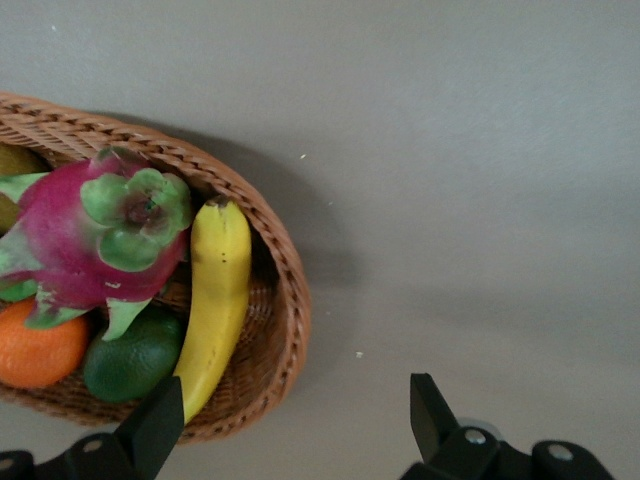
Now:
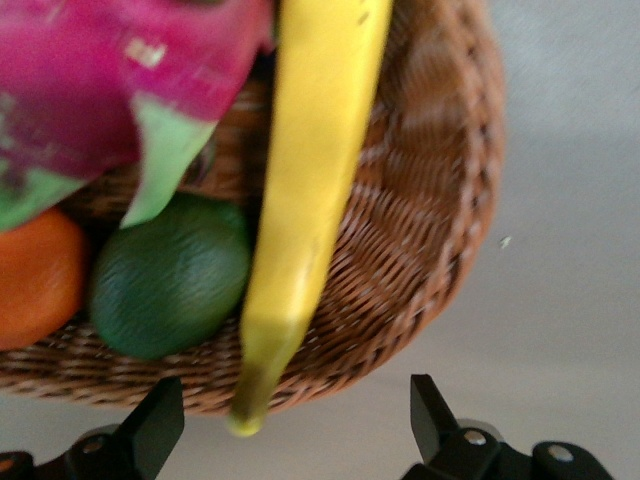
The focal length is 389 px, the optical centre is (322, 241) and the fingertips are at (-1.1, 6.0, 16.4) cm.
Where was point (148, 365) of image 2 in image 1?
[113, 405]
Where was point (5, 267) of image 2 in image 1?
[40, 346]
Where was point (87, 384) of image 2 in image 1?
[76, 411]
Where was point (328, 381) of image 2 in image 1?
[214, 431]
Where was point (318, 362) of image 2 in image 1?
[208, 419]
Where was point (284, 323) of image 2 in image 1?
[191, 394]
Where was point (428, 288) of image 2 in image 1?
[271, 387]
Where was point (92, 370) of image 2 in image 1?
[80, 402]
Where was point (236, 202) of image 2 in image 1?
[179, 313]
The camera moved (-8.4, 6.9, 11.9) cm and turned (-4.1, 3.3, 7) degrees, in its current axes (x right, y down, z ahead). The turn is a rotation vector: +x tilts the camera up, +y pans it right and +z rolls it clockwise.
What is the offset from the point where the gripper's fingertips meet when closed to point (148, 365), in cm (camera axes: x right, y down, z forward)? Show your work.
Match in image 1: (113, 405)
Lens distortion: small
With the camera's turn undone = (113, 405) rotated by (4.1, -3.3, -7) degrees = (110, 403)
Disparity in x = 110 - 148 = -38 px
Pixels from centre = 110 - 322 = -212 px
Depth = (focal length * move right - pixels from centre * move ahead) / disparity = (389 * (-8.4) - (-212) * 11.9) / (-38) = (-3267.6 - (-2522.8)) / (-38) = -744.8 / (-38) = 19.6 cm
Right of the camera = (x - centre x) * depth / focal length = (148 - 322) * 19.6 / 389 = -8.8 cm
Down from the camera = (y - centre y) * depth / focal length = (365 - 241) * 19.6 / 389 = 6.2 cm
From the fingertips = (right, down, depth) - fingertips = (-8.8, 6.2, 19.6) - (-1.1, 6.0, 16.4) = (-7.7, 0.2, 3.2) cm
If I closed now, would that point be between the fingertips? no
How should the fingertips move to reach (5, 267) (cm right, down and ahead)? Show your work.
Match in image 1: (40, 346)
Lens distortion: small
With the camera's turn undone = (40, 346) rotated by (4.1, -3.3, -7) degrees = (24, 356)
Disparity in y = 356 - 267 = 89 px
Pixels from centre = 356 - 241 = 115 px
Depth = (focal length * move down - pixels from centre * move ahead) / disparity = (389 * 6.9 - 115 * 11.9) / 89 = (2684.1 - 1368.5) / 89 = 1315.6 / 89 = 14.8 cm
Right of the camera ~ -12.3 cm
Down from the camera ~ 1.0 cm
From the fingertips = (right, down, depth) - fingertips = (-12.3, 1.0, 14.8) - (-1.1, 6.0, 16.4) = (-11.2, -5.0, -1.6) cm
If I closed now, would that point be between the fingertips? no
